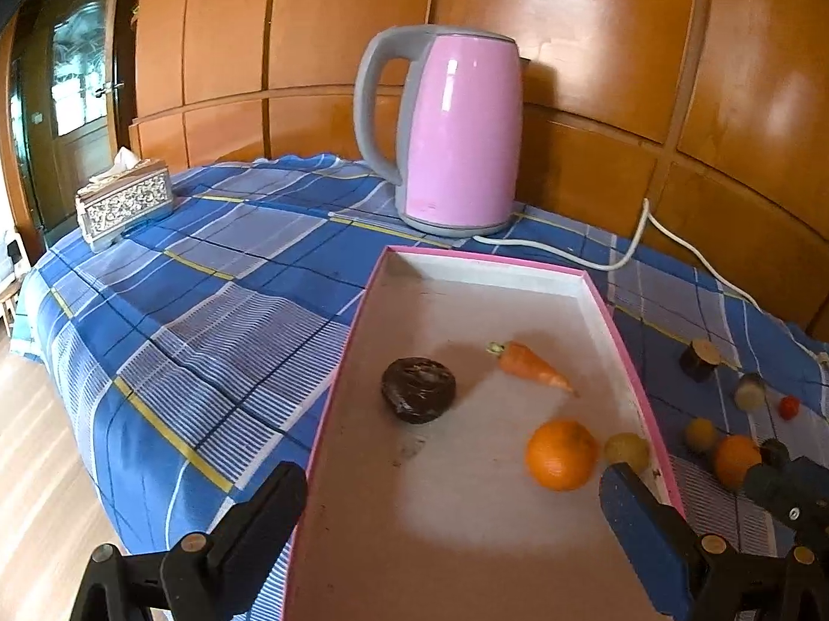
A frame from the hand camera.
Which statement about distance from the camera is true: the dark round fruit at (417, 380) is nearer or the pink kettle at (450, 126) is nearer? Return JSON.

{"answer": "the dark round fruit is nearer"}

If the dark round fruit at (417, 380) and the pink kettle at (450, 126) were lined up directly in front of the lens without changing how far each is from it, which would be at least partly hidden, the pink kettle at (450, 126) or the dark round fruit at (417, 380)? Return JSON.

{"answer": "the pink kettle"}

Which side of the image, right or left, is nearer to the small yellowish fruit at (625, 448)? Return JSON.

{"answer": "right"}

Which side of the small yellowish fruit at (625, 448), left or right as the camera sees it, would you poke so that it slides farther from the pink kettle at (450, 126)? Return JSON.

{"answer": "left"}

